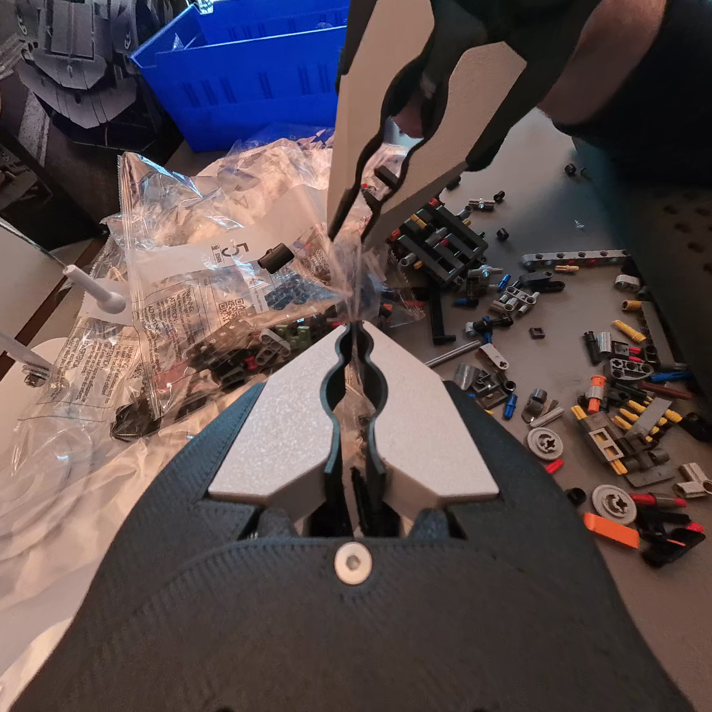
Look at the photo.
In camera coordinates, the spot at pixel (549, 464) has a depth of 0.17 m.
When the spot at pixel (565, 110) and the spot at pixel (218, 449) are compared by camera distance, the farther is the spot at pixel (565, 110).
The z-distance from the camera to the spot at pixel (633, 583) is 0.14 m.
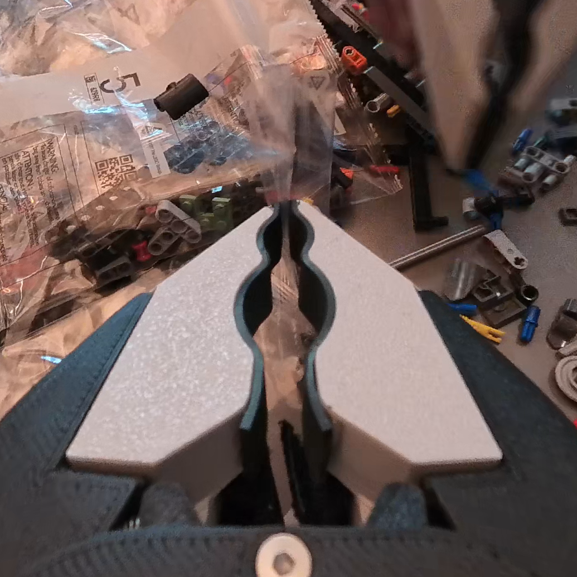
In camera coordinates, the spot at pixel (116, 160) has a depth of 0.20 m.
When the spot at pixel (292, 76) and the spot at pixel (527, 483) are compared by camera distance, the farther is the spot at pixel (292, 76).
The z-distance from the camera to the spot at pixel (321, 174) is 0.22 m.
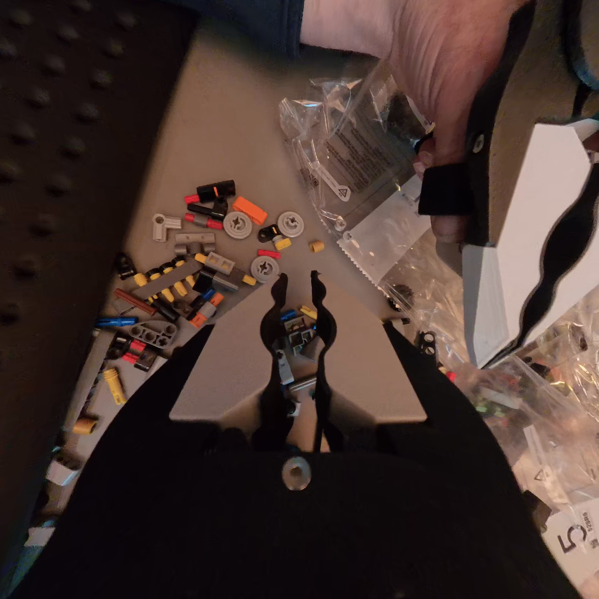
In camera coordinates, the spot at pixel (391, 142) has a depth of 0.21 m.
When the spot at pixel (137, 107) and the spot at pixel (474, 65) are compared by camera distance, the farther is the spot at pixel (137, 107).
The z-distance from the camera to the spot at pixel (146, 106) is 0.15 m.
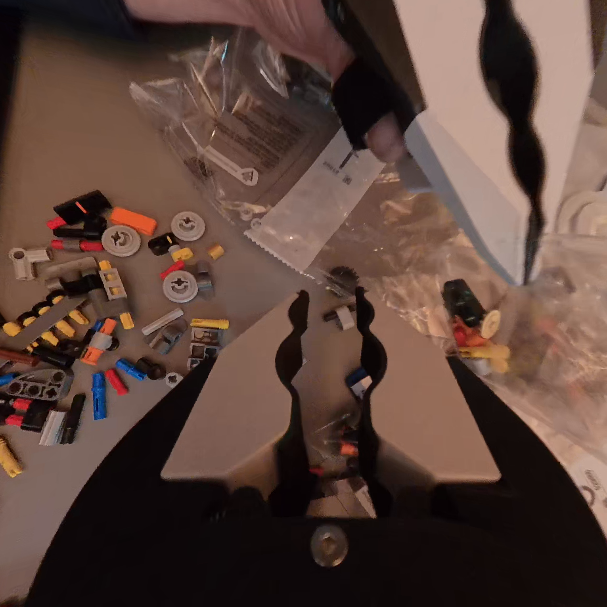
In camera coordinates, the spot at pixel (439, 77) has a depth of 0.09 m.
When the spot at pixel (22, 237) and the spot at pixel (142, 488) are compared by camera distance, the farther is the spot at pixel (22, 237).
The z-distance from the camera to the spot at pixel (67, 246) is 0.19 m.
